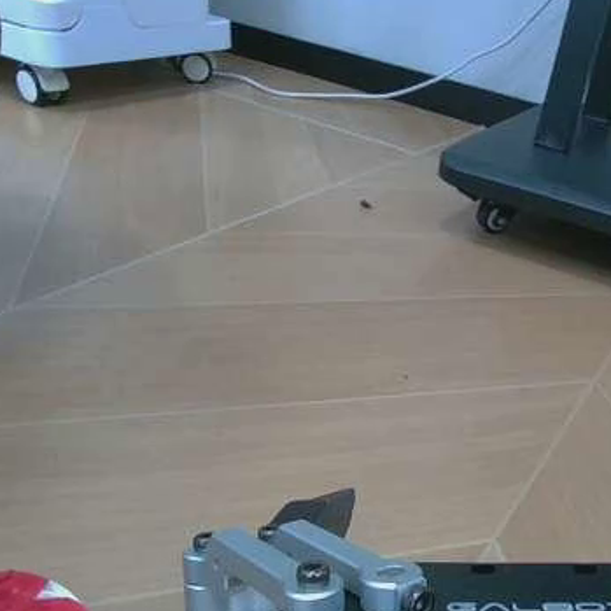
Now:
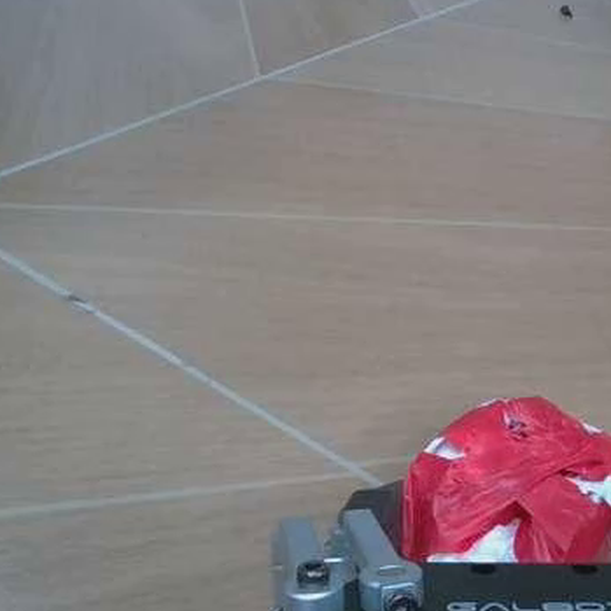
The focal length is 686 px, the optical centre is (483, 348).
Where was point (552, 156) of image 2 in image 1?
[262, 341]
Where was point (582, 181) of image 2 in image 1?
[279, 360]
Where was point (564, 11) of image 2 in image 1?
[363, 204]
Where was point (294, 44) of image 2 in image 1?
[66, 271]
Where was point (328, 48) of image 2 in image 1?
[96, 270]
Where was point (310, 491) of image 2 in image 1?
out of view
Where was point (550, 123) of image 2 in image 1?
[281, 310]
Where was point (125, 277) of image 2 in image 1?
out of view
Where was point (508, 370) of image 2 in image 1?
[91, 537]
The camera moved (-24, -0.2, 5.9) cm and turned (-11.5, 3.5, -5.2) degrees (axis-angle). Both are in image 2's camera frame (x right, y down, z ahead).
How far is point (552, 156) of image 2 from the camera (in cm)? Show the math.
Match in image 1: (262, 341)
Lens distortion: small
Corrected for the turn = (262, 341) rotated by (11.5, -3.5, 5.2) degrees = (216, 176)
Shift in x = 216 - 552 = -336 px
Pixels from centre = 216 - 483 = -267 px
Depth = (focal length * move right - pixels from centre * move ahead) / shift = (686 * (-24) - (-267) * 5.9) / (-336) = (-16464 - (-1575.3)) / (-336) = -14888.7 / (-336) = 44.3 cm
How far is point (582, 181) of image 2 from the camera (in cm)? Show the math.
Match in image 1: (279, 360)
Lens distortion: small
Corrected for the turn = (279, 360) rotated by (11.5, -3.5, 5.2) degrees = (234, 198)
Shift in x = 234 - 582 = -348 px
Pixels from centre = 234 - 483 = -249 px
Depth = (focal length * move right - pixels from centre * move ahead) / shift = (686 * (-24) - (-249) * 5.9) / (-348) = (-16464 - (-1469.1)) / (-348) = -14994.9 / (-348) = 43.1 cm
